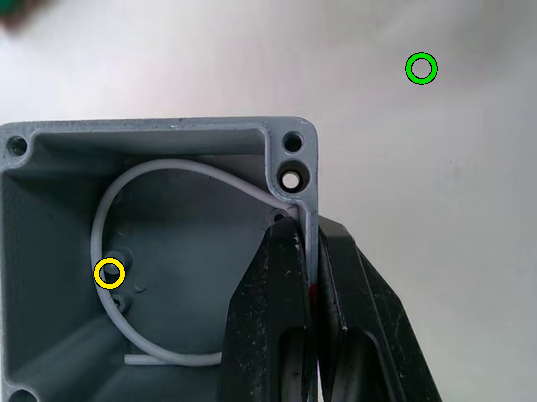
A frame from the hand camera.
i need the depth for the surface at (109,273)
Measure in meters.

approximately 0.109 m

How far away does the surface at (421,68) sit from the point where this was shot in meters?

approximately 0.139 m

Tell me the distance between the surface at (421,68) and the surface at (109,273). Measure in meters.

approximately 0.145 m

